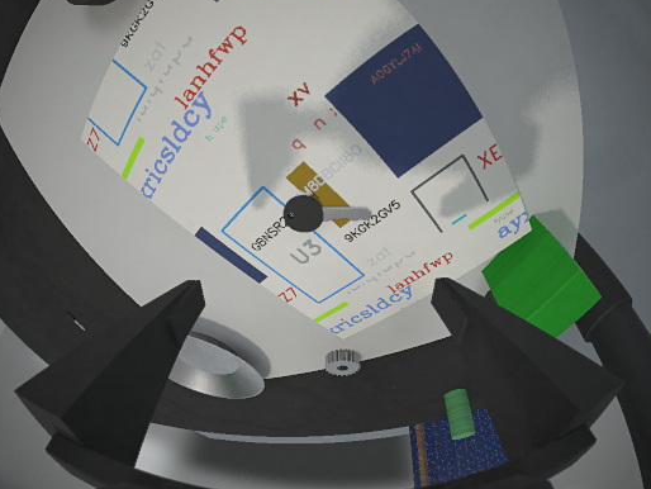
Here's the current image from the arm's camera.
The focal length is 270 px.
aim check on the book near x=303, y=117, tolerance 3 centimeters
(yes/no) -> No.
Break down the path from the hand to the plate near x=214, y=369 into its three gripper-frame parts. -> Travel 12.6 centimeters left, 18.5 centimeters down and 13.4 centimeters forward.
Say how far the tool tip is from the gear near x=342, y=359. -> 16.8 centimeters from the fingertips.
How much further along its pointing direction must the tool tip go to reach the level of the key near x=317, y=213? -> Looks like 5.0 centimeters.
Distance-wise, which is closer to the fingertips: the cylinder near x=459, y=414 or the block near x=541, y=281? -> Should be the block.
Left or right: where is the spot at x=227, y=53 relative to the jaws? -> Should be left.
What's the approach-axis offset to the book near x=303, y=117 from the fingertips? -> 3.9 centimeters.
